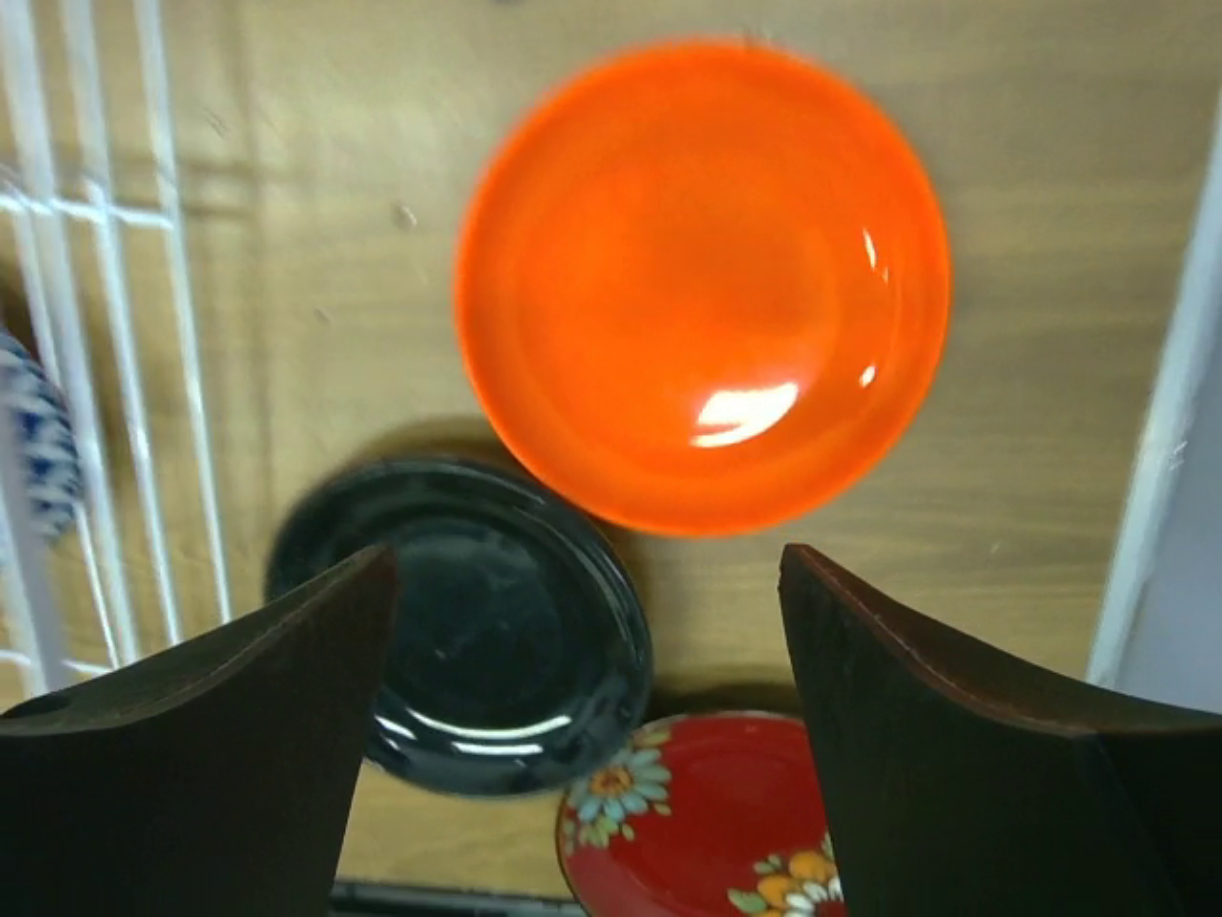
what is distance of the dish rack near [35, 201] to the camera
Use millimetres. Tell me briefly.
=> Depth: 257 mm.
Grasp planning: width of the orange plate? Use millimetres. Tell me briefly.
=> Maybe 149 mm.
